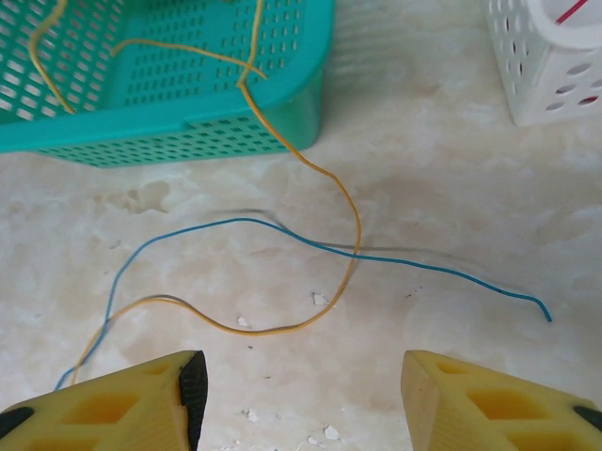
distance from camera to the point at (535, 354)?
Roughly 182 mm.

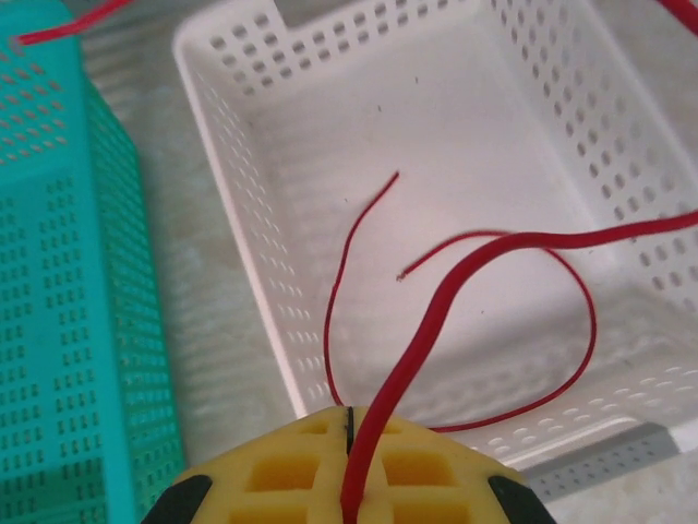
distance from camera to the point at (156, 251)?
Roughly 315 mm.

